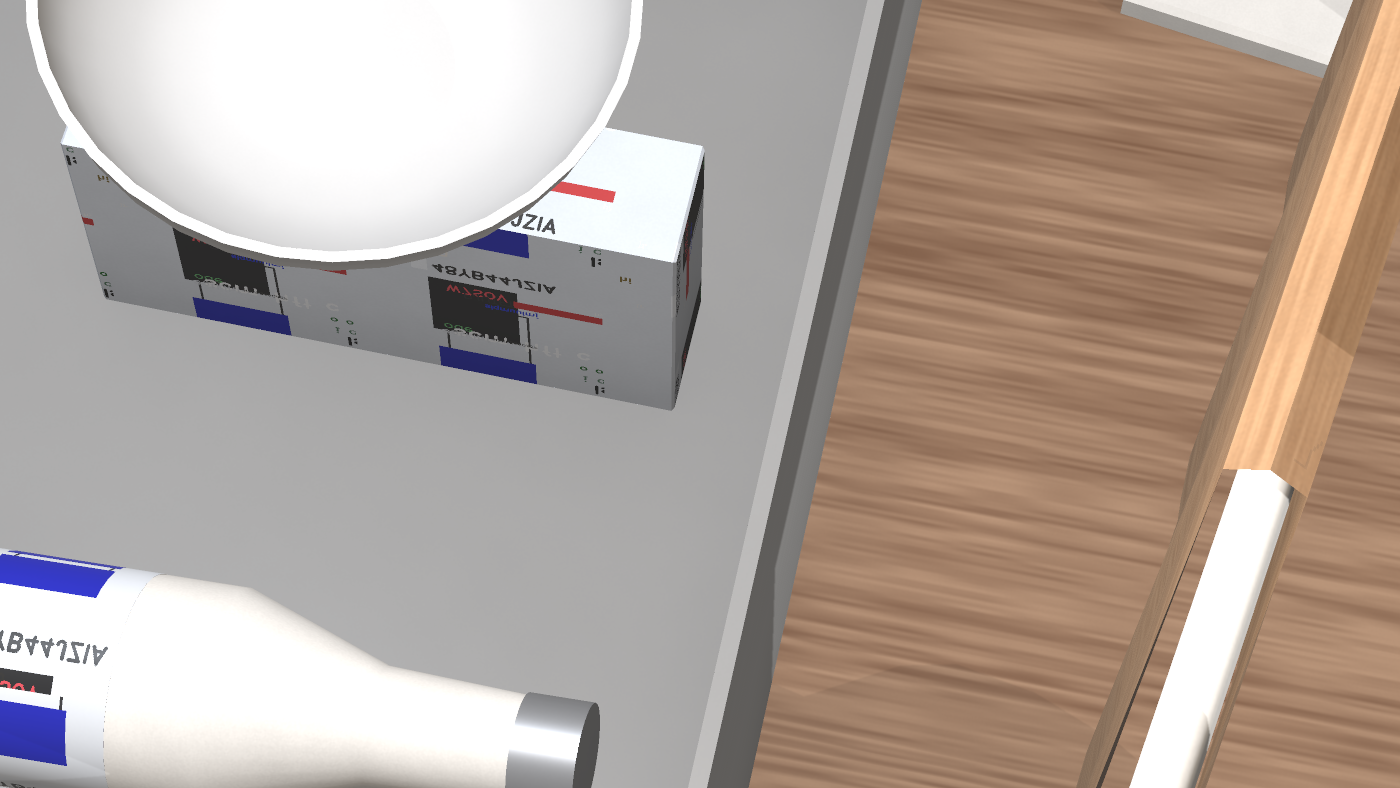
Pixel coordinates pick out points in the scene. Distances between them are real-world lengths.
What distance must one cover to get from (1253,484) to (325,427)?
554 mm

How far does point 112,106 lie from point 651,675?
21.9 centimetres

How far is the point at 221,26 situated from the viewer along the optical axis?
0.95 metres

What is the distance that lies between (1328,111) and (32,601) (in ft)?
1.21

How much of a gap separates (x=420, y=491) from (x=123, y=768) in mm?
167

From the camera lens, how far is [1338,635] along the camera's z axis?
3.219 feet

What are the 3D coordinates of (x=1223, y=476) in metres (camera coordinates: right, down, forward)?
(0.152, 0.024, 1.001)

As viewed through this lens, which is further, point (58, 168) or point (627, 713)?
point (58, 168)

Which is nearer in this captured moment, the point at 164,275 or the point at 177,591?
the point at 177,591

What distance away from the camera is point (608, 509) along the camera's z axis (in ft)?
3.26

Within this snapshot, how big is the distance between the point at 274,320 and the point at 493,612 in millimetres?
110

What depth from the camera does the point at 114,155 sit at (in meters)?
0.90

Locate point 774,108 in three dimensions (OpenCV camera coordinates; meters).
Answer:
(0.023, -0.087, 1.049)

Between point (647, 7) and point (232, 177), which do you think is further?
point (647, 7)

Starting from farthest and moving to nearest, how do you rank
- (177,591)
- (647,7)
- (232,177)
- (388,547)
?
(647,7) → (388,547) → (232,177) → (177,591)

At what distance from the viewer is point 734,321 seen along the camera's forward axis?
101.9 cm

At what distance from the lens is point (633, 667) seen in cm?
97.4

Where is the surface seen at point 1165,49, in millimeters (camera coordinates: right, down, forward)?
(143, -106, 1061)

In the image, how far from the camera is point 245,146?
0.93 meters

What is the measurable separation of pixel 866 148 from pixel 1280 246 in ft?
0.79

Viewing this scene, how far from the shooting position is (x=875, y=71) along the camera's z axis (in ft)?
2.93

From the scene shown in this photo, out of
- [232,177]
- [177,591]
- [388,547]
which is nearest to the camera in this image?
[177,591]

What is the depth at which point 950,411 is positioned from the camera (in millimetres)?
1010
